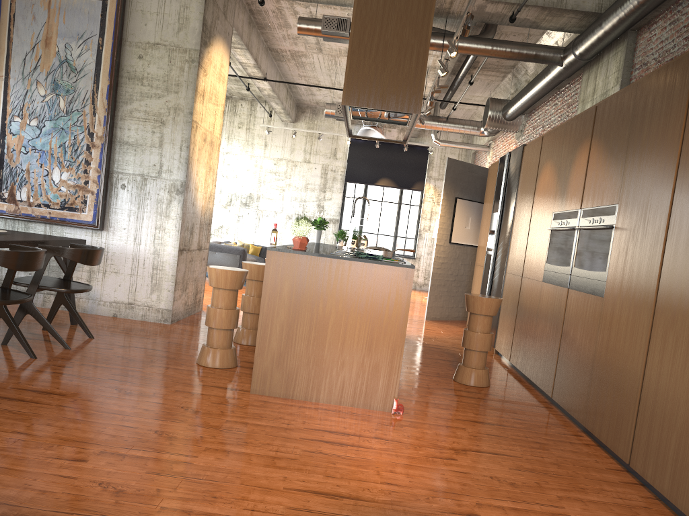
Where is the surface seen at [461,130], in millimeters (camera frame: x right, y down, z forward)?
(2787, -3520, 14239)

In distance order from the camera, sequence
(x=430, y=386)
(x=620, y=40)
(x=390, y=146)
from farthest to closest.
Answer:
1. (x=390, y=146)
2. (x=620, y=40)
3. (x=430, y=386)

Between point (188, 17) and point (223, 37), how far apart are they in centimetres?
102

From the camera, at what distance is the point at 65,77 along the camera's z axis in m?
7.52

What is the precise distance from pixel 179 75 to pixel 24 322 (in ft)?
11.5

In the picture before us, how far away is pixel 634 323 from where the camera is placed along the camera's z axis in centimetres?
443

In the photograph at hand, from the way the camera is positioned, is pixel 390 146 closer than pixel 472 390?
No

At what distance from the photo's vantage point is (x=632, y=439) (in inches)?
168

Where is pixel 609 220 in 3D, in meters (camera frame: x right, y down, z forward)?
(2.28, -0.49, 5.14)

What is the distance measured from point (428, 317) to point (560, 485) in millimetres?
7631

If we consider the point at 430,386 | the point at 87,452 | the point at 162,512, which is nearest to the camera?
the point at 162,512

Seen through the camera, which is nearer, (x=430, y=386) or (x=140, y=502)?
(x=140, y=502)

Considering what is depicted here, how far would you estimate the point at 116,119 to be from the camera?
7.59 m

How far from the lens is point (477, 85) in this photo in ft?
45.6

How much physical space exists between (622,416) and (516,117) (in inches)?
351

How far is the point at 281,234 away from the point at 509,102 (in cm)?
906

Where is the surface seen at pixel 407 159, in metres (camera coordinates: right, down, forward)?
(1.95, -3.65, 18.48)

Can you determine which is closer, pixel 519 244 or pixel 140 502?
pixel 140 502

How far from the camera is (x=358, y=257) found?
5176 mm

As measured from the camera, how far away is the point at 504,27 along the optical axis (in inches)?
399

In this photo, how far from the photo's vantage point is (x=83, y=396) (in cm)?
447

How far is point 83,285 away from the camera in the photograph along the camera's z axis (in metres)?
6.21

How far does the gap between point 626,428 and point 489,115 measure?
922cm
